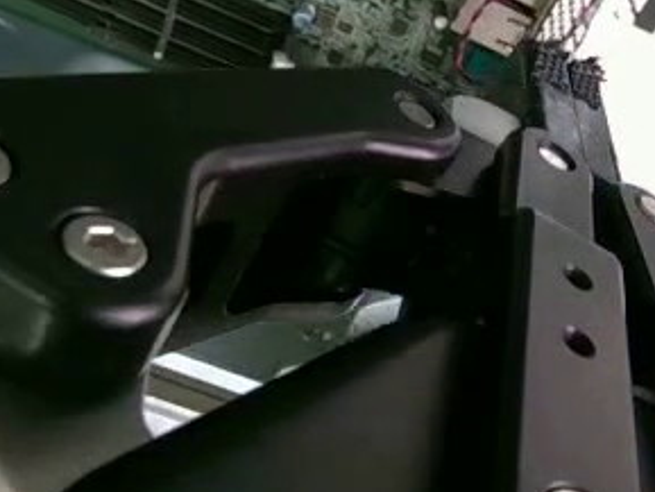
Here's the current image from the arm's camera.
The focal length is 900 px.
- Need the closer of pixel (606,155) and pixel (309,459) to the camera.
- The nearer one is pixel (309,459).
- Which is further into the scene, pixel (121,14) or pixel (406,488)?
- pixel (121,14)
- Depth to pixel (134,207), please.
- Approximately 0.084 meters.
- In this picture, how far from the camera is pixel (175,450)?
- 0.070 meters, roughly.
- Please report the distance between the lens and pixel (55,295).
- About 0.073 meters from the camera.
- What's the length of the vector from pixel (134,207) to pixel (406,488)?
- They're about 0.034 meters apart.
